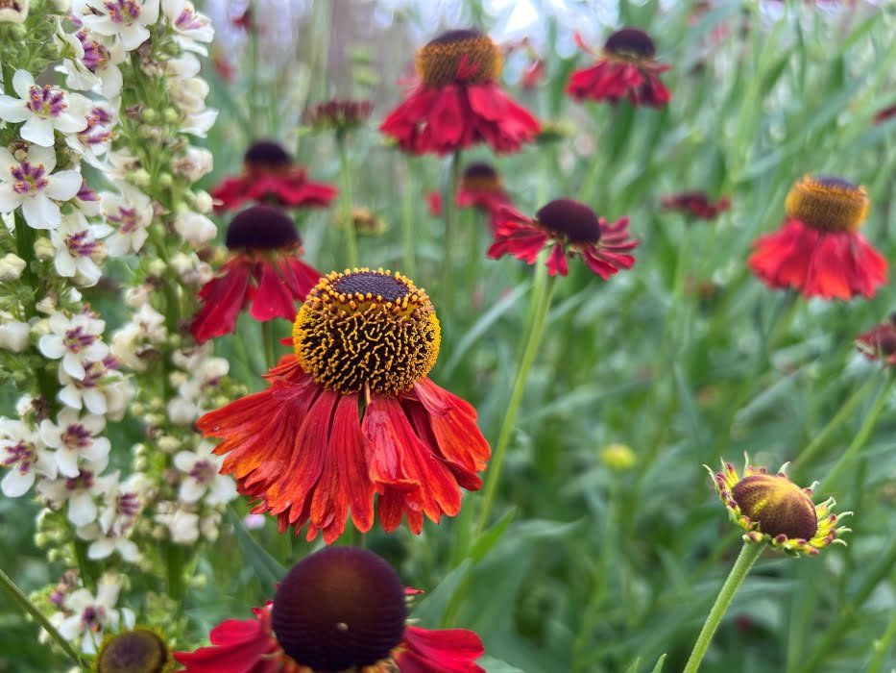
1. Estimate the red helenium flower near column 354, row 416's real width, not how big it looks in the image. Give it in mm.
approximately 40 mm
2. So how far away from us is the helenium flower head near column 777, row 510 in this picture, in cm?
approximately 14.5 cm
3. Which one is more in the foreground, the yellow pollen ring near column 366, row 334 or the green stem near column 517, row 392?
the yellow pollen ring
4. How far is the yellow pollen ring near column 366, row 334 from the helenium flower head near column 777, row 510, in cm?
approximately 6.4 cm
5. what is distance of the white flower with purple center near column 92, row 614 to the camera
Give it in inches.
approximately 6.6 in
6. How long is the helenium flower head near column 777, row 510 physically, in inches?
approximately 0.9 in
